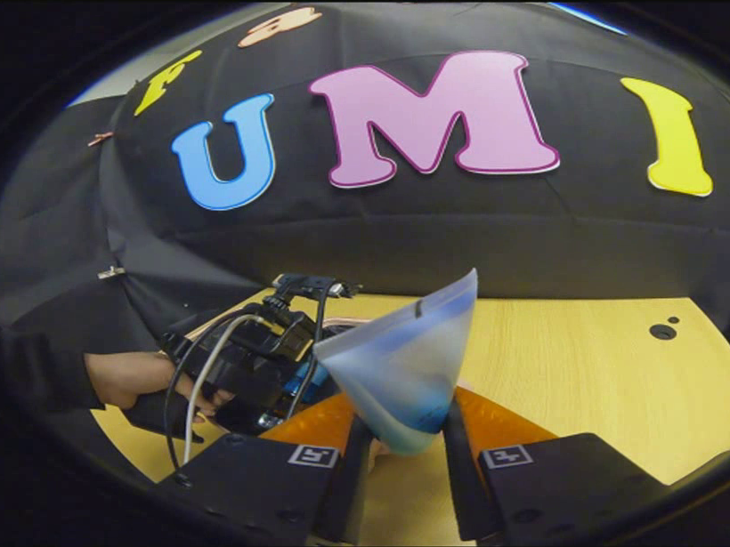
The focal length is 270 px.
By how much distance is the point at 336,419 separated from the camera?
96 mm

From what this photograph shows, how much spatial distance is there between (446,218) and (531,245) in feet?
0.50

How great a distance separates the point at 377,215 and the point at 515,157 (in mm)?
257

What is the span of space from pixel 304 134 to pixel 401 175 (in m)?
0.20

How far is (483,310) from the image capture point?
1.555 ft

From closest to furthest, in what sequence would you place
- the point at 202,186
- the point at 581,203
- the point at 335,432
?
the point at 335,432, the point at 581,203, the point at 202,186

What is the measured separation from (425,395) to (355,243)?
0.46m

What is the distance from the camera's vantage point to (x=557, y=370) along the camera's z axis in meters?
0.27

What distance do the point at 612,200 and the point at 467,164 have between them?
25.0 centimetres

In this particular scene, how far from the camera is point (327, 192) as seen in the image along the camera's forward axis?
0.47m

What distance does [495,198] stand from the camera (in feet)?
1.17

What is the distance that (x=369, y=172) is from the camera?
0.41 metres

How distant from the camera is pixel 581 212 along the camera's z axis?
0.30m

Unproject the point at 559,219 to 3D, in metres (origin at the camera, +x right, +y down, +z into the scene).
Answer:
(0.296, -0.106, 0.329)

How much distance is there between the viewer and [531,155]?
0.29 meters

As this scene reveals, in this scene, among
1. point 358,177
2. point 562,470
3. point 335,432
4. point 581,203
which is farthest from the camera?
point 358,177

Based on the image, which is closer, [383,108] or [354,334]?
[354,334]

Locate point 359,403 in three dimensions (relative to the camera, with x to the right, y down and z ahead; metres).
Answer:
(-0.003, 0.049, 0.081)

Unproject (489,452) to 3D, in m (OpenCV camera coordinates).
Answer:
(0.036, 0.061, 0.057)

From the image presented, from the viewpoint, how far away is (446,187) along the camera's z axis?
378mm

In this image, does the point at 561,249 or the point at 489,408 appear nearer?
the point at 489,408

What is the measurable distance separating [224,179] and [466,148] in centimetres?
53.6

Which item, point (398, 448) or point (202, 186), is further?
point (202, 186)
